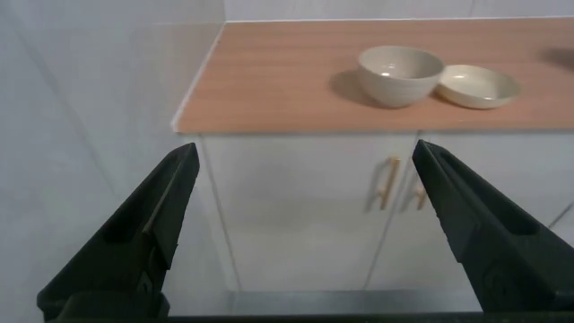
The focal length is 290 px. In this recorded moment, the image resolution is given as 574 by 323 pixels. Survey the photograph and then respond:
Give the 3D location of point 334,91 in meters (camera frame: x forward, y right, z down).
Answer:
(0.490, 0.080, -0.121)

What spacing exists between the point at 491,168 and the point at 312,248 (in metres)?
0.376

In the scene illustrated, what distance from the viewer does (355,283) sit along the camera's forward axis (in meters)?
0.776

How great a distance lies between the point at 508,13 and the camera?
0.785m

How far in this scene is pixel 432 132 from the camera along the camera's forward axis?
0.440 metres

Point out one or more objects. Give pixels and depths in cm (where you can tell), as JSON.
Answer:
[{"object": "bowl", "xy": [400, 74]}, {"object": "dish", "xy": [476, 84], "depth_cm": 49.0}]

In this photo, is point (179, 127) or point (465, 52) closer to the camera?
point (179, 127)

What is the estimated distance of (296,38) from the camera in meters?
0.688

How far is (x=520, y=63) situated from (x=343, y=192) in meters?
0.451

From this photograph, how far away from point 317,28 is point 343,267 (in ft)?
1.950

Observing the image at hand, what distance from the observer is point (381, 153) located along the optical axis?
0.469 metres

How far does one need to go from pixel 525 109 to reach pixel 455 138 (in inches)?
4.38

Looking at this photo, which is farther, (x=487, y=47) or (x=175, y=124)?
(x=487, y=47)

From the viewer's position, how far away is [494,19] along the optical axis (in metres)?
0.782

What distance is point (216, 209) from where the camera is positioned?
572 millimetres

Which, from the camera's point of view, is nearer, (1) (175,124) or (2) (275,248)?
(1) (175,124)

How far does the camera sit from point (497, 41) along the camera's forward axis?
2.214ft

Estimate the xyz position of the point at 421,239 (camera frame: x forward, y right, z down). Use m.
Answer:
(0.629, 0.292, 0.160)
